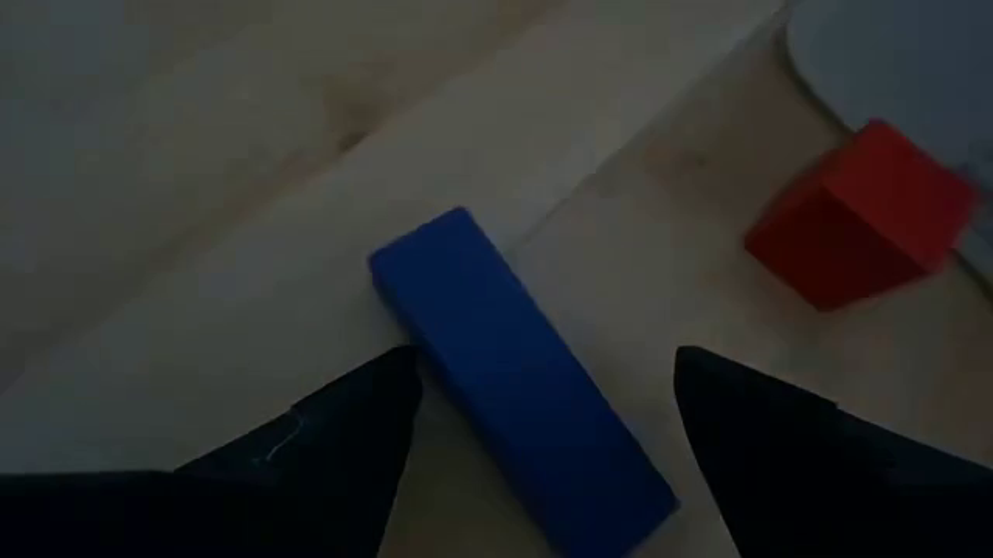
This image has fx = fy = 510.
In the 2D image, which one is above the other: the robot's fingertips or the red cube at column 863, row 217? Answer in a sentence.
The red cube at column 863, row 217 appears above the robot's fingertips in the 2D image.
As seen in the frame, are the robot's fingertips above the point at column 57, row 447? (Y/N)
Y.
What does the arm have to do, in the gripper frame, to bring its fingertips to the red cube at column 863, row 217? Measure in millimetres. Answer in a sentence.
Using the gripper's own axes, the move from the fingertips to the red cube at column 863, row 217 is 67 mm to the right, 31 mm up and 9 mm forward.
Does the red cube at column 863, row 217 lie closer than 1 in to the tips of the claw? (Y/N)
N
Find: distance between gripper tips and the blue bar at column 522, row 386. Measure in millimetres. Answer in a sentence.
The distance from the fingertips to the blue bar at column 522, row 386 is 15 mm.
